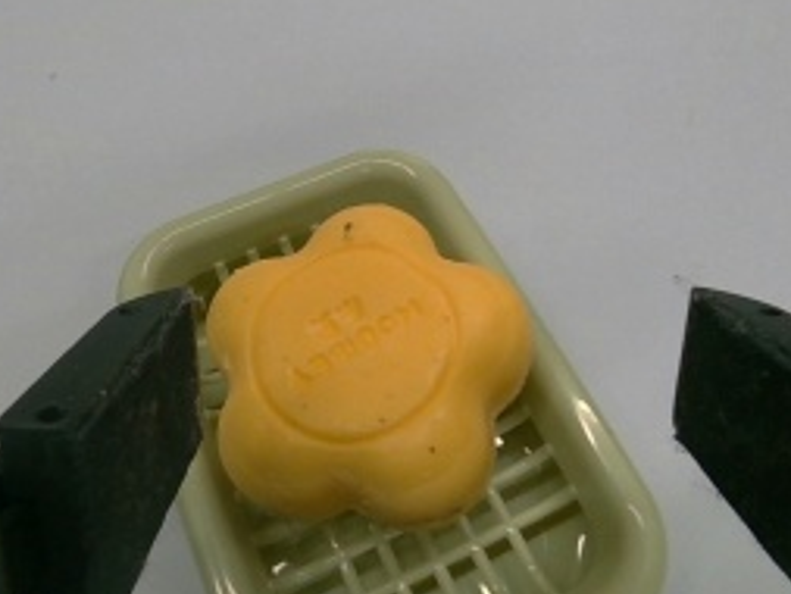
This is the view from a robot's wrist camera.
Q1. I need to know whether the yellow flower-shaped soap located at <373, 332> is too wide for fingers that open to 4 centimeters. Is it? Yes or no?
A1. yes

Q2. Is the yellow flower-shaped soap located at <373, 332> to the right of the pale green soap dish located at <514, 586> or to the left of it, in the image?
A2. left

